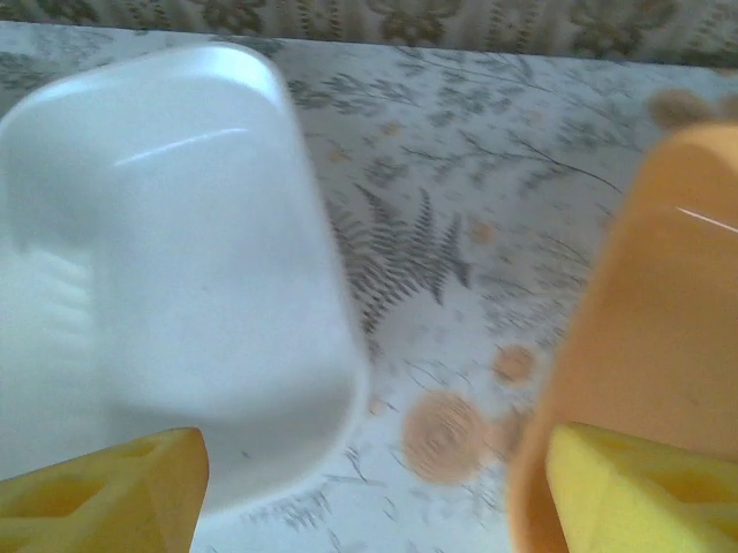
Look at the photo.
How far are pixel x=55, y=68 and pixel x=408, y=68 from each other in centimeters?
The estimated distance from pixel x=408, y=68 to pixel x=55, y=68 is 27.1 cm.
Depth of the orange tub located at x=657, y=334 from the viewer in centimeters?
In camera coordinates, the orange tub located at x=657, y=334 has a depth of 24.5 cm.
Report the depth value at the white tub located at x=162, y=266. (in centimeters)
The distance from the camera to the white tub located at x=162, y=266 is 27.2 cm.
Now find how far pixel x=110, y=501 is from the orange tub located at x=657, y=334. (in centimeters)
The estimated distance from pixel x=110, y=501 to the orange tub located at x=657, y=334 is 26.6 cm.
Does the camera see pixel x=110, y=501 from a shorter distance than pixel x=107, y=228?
yes
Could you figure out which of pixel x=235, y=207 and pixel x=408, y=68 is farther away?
Seen from the camera, of pixel x=235, y=207 and pixel x=408, y=68 the further one is pixel x=408, y=68.
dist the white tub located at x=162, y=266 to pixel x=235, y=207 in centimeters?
A string stretched from the white tub located at x=162, y=266 to pixel x=235, y=207 would measure 5.7 cm.
